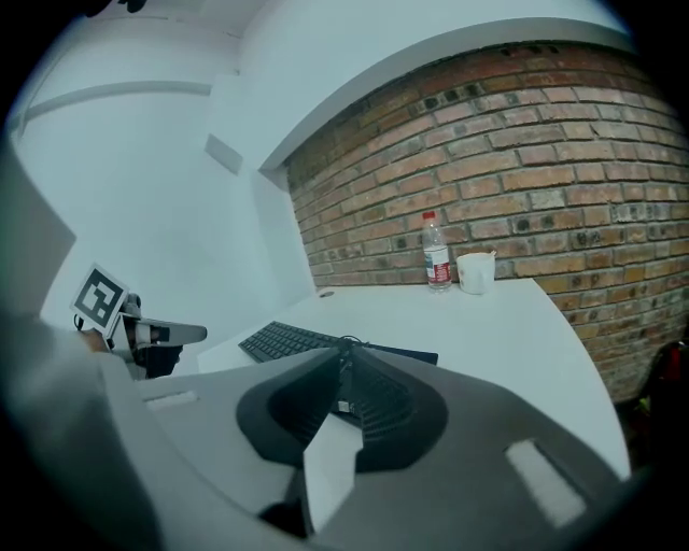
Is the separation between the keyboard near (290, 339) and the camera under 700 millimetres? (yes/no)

Yes.

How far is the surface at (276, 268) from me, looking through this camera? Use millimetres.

Around 739 millimetres.

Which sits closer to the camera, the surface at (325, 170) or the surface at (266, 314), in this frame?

The surface at (325, 170) is in front.

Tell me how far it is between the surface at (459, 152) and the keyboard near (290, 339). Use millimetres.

It's about 657 millimetres.

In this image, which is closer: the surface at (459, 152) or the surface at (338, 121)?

The surface at (459, 152) is the nearer one.

